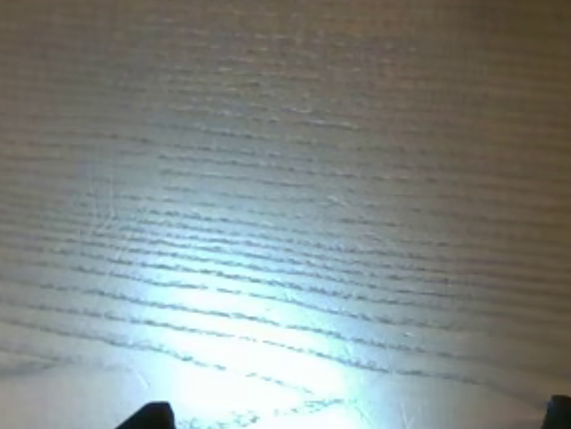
Estimate depth: the spot at pixel (331,197). [cm]
23.0 cm
Guess how far the spot at pixel (85,63) is from the lens. [cm]
23.2 cm
What's the distance from my viewpoint to the spot at pixel (51,121) in cm?
23.9 cm
Are the camera and the spot at pixel (113,53) separated by more than 44 cm? (Y/N)
N
Find the depth of the spot at pixel (95,277). [cm]
25.3 cm
How far does the camera sit from the spot at pixel (519,27) in cm?
20.5 cm
So how far away from us is the spot at pixel (461,175) in this picture in cm?
22.0 cm
